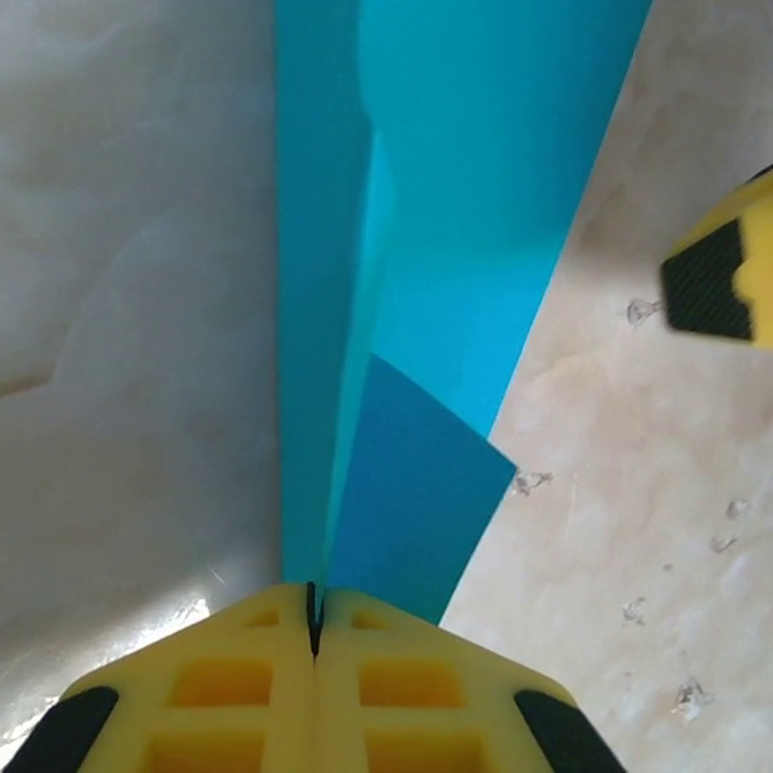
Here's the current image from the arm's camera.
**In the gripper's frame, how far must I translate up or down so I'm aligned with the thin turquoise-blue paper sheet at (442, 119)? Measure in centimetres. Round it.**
6 centimetres up.

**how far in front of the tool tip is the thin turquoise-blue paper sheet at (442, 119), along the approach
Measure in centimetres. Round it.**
~6 centimetres.

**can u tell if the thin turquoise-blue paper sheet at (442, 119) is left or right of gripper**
Right.

